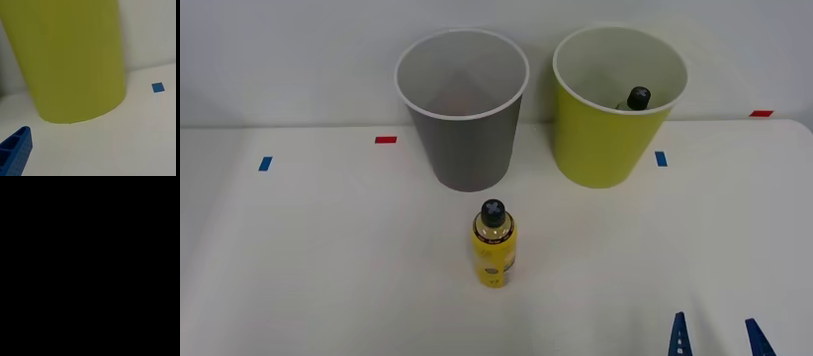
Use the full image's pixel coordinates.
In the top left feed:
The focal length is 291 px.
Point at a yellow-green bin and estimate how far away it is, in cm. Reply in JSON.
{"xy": [66, 40], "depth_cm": 40.7}
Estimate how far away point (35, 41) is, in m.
0.407
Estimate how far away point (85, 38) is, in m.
0.415
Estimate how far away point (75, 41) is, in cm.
41.1
